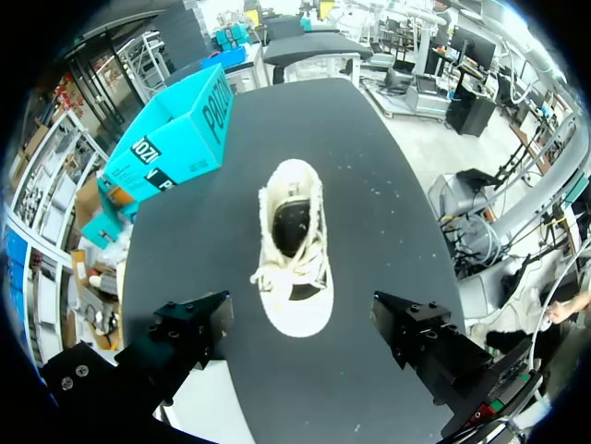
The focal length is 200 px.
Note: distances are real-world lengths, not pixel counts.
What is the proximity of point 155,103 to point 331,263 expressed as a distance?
78.2 centimetres

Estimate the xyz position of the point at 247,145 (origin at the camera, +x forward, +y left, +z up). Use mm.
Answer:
(420, 125, 193)

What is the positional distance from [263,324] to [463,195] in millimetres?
1084

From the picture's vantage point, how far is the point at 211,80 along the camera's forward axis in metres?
0.355

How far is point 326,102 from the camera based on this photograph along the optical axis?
1.559ft

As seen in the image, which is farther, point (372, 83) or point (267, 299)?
point (372, 83)

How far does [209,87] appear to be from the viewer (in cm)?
34.3

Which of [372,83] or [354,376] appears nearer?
[354,376]

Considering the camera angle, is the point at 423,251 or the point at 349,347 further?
the point at 423,251

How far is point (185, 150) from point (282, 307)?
0.347m

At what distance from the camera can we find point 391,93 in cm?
162.1

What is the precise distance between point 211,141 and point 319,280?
34.7cm

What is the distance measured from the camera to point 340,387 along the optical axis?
0.661ft

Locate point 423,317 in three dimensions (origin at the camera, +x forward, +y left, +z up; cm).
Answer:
(6.3, -5.0, -3.7)

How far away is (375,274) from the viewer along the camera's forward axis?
0.267 m

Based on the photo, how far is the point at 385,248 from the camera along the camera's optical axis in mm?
281

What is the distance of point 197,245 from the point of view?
1.061 feet

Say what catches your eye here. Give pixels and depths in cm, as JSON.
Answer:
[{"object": "shoebox", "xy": [176, 140], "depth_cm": 29.5}, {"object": "shoe", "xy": [295, 251], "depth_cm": 22.2}]
